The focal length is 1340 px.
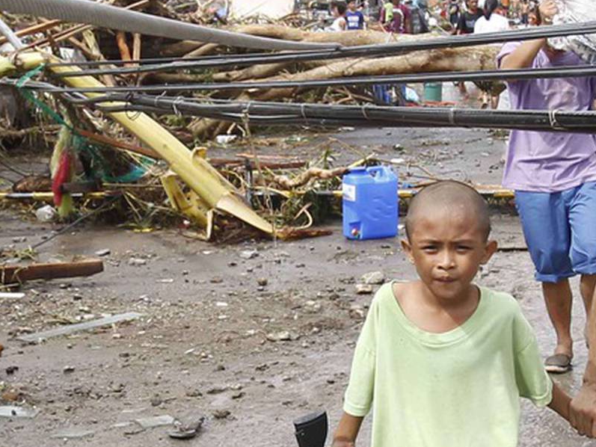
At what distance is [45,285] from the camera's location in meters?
9.46

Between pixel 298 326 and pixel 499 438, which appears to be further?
pixel 298 326

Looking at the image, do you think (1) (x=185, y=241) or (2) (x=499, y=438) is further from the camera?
(1) (x=185, y=241)

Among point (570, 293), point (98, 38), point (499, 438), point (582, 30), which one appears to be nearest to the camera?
point (499, 438)

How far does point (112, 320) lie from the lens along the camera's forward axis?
8.35 m

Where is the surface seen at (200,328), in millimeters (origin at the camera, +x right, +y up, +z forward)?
(-578, -625, 8033)

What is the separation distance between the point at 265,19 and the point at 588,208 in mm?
13969

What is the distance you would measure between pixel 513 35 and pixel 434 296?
55.8 inches

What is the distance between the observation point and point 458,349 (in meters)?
3.19

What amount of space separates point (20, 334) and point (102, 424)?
1981 millimetres

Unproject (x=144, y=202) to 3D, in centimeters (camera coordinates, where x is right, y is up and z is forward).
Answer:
(-132, 18, 1186)

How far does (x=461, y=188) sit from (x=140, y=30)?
7.19 ft

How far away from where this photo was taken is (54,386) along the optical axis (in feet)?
22.6

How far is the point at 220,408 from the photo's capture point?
6.32 metres

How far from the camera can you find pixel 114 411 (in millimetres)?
6409

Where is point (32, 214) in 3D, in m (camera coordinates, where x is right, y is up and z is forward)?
(-2.44, 0.08, 12.74)

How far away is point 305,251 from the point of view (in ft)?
34.3

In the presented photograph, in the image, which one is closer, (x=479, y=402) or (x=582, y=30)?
(x=479, y=402)

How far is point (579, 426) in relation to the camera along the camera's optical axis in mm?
3250

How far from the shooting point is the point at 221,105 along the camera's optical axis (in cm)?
506

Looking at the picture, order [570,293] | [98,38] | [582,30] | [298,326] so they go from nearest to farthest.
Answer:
[582,30] → [570,293] → [298,326] → [98,38]

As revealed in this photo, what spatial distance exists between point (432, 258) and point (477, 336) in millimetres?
228

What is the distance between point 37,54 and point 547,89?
4.87 metres
